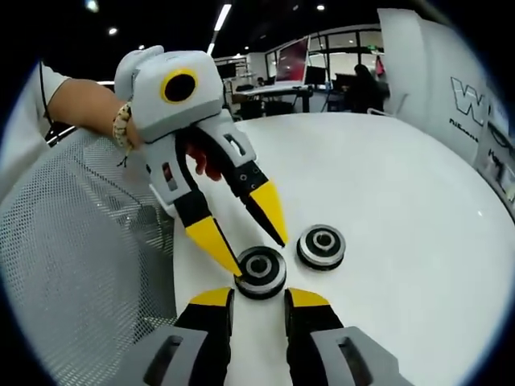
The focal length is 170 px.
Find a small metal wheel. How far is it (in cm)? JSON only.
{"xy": [261, 281], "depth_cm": 11.6}
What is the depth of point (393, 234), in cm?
14.8
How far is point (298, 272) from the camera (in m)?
0.14
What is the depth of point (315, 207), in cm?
19.3
